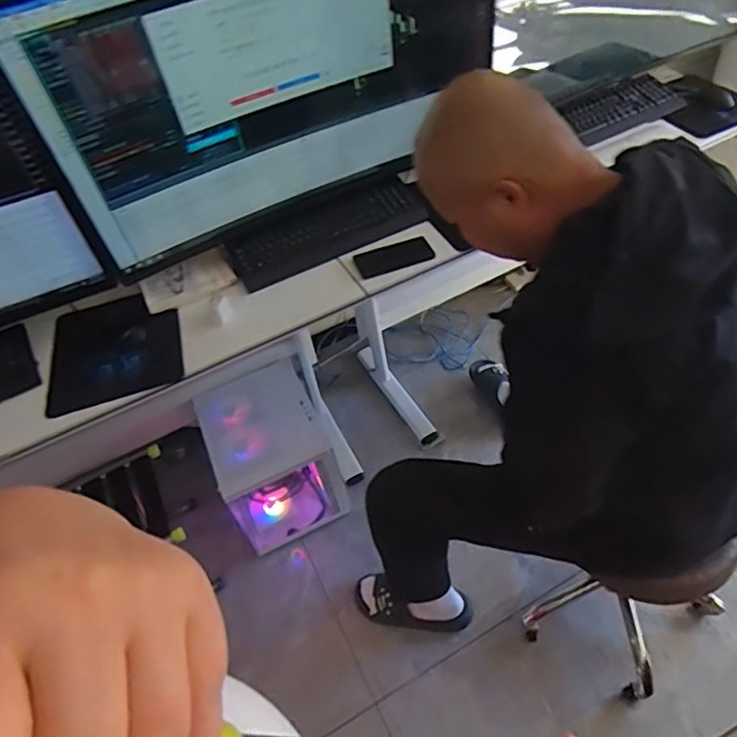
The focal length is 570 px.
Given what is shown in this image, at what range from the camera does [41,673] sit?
143 mm

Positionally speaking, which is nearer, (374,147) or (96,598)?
(96,598)

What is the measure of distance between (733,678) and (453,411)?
1084 mm

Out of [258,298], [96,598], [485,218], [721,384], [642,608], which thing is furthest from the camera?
[642,608]

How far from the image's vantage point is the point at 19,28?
0.839m

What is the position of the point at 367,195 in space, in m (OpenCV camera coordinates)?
(-0.002, -0.404, 1.309)

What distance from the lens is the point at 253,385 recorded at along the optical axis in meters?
1.563

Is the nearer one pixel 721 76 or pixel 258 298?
pixel 258 298

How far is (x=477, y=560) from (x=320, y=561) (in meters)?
0.427

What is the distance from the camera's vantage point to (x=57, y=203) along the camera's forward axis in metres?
1.055

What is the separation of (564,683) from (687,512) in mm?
735

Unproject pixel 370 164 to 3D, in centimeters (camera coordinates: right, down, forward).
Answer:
(0.6, -46.8, 128.5)

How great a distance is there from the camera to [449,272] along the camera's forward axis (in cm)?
175.7

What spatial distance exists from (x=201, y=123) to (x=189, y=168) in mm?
94

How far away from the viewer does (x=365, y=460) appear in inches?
71.50

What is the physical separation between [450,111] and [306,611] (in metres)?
1.252

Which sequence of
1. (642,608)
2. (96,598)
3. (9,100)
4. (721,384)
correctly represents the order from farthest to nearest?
(642,608) → (9,100) → (721,384) → (96,598)

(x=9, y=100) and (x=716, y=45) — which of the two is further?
(x=716, y=45)

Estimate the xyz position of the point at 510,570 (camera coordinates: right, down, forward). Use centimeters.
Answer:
(35.9, 50.6, 146.6)

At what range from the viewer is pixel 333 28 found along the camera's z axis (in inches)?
39.38

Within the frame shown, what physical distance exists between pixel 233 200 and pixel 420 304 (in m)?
0.770

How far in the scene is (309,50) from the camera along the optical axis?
102.5 centimetres

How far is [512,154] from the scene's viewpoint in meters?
0.653
